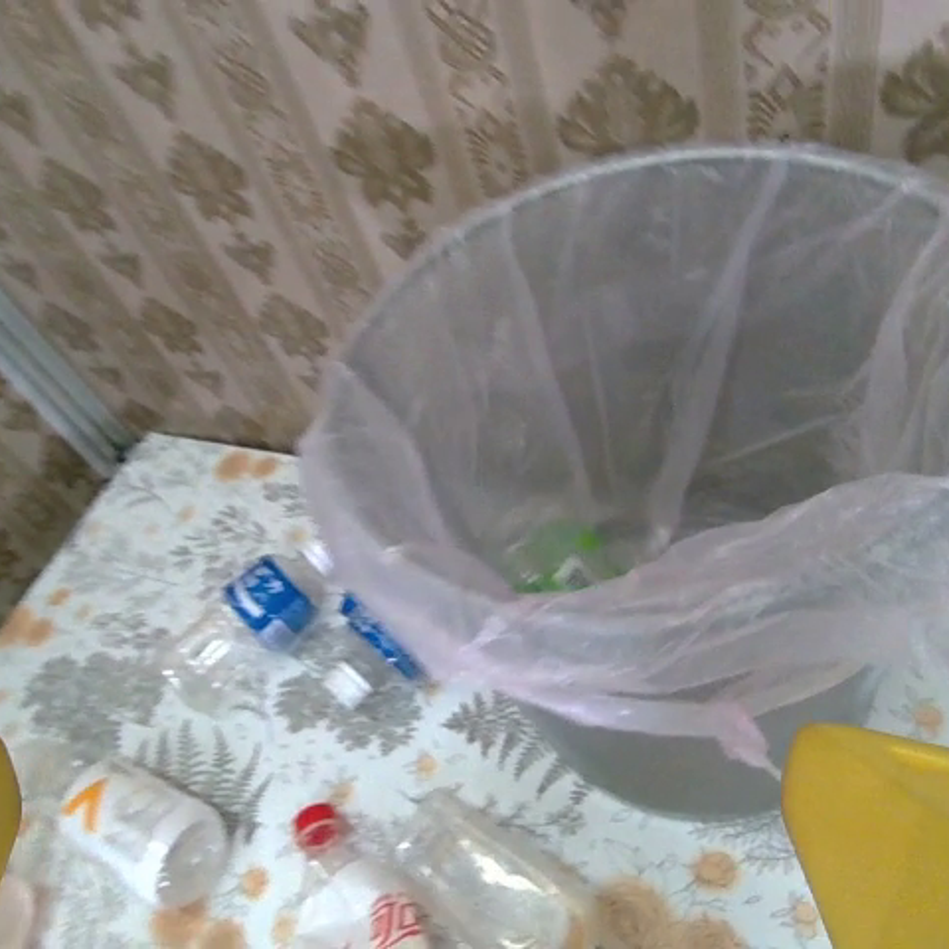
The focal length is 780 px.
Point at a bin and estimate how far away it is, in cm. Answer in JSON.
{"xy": [406, 455], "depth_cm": 35.0}
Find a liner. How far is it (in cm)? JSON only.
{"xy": [702, 633], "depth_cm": 22.0}
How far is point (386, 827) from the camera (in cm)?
50.0
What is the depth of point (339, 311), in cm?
57.5
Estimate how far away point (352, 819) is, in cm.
51.0
